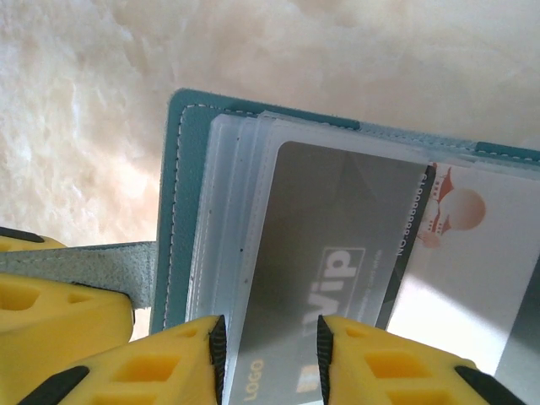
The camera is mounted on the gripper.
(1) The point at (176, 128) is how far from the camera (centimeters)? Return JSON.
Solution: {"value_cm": 8.3}
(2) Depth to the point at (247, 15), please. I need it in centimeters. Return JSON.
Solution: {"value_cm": 14.9}
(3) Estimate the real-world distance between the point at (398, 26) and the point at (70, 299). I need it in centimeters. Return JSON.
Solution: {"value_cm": 13.4}
